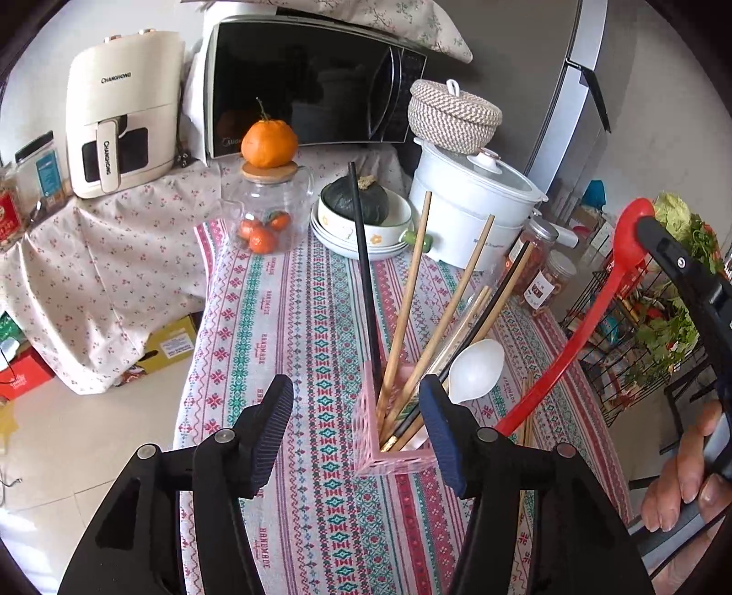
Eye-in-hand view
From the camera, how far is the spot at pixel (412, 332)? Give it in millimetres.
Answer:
369 millimetres
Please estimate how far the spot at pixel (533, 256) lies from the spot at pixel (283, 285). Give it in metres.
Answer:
0.401 metres
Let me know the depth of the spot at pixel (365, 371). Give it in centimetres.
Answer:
20.6 centimetres
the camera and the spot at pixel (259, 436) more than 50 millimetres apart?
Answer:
Yes
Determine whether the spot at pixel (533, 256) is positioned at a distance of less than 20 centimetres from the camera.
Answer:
No
